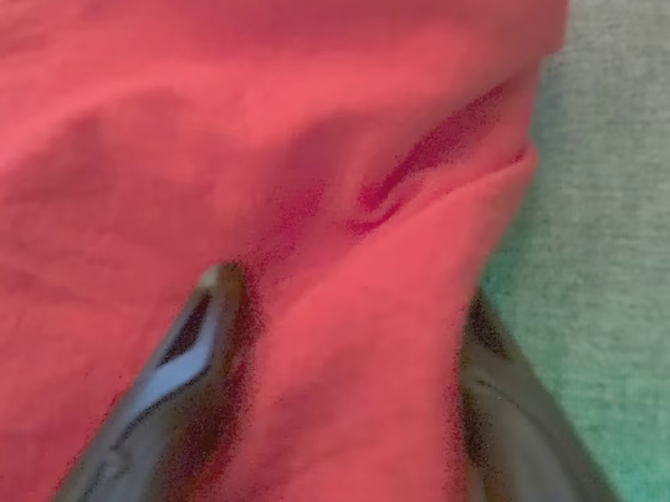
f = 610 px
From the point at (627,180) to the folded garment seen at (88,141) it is 9 centimeters.
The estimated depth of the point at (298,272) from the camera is 10 centimeters.
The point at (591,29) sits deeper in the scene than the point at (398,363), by 3 centimeters.
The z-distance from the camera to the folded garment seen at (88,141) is 10 centimeters.
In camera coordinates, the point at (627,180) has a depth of 10 centimeters.
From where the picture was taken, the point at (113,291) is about 10 centimeters away.
